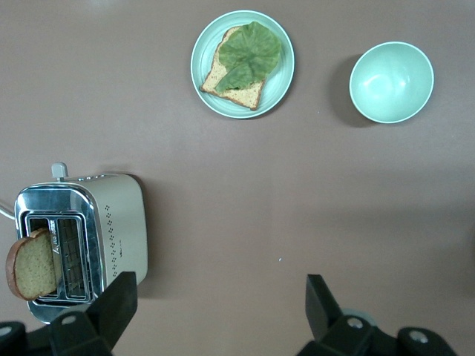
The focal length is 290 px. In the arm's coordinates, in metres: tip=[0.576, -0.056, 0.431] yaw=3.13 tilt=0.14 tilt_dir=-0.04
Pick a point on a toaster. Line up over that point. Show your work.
Toaster: at (93, 214)
Going straight down, the gripper lands at: (264, 193)
Gap right in the image ≈ -0.264 m
Gap up in the image ≈ -0.011 m
Image right, in the arm's axes = (cos(yaw), sin(yaw)) = (cos(3.13), sin(3.13)) = (-1.000, 0.012)
Image up, in the arm's axes = (-sin(yaw), cos(yaw)) = (-0.012, -1.000)
Move = gap right × image right + gap up × image up = -0.264 × (-1.000, 0.012) + (-0.011) × (-0.012, -1.000) = (0.264, 0.008) m
New position = tip + move = (0.576, -0.056) + (0.264, 0.008) = (0.840, -0.048) m
Length of the move = √(0.264² + 0.008²) = 0.264 m
Lined up already (within 0.02 m)? 0.264 ≥ 0.02, so no
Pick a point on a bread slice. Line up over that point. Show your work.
Bread slice: at (30, 265)
Going straight down, the gripper lands at: (264, 193)
Gap right in the image ≈ -0.365 m
Gap up in the image ≈ -0.090 m
Image right, in the arm's axes = (cos(yaw), sin(yaw)) = (cos(3.13), sin(3.13)) = (-1.000, 0.012)
Image up, in the arm's axes = (-sin(yaw), cos(yaw)) = (-0.012, -1.000)
Move = gap right × image right + gap up × image up = -0.365 × (-1.000, 0.012) + (-0.090) × (-0.012, -1.000) = (0.366, 0.086) m
New position = tip + move = (0.576, -0.056) + (0.366, 0.086) = (0.942, 0.030) m
Length of the move = √(0.366² + 0.086²) = 0.376 m
Lined up already (within 0.02 m)? 0.376 ≥ 0.02, so no
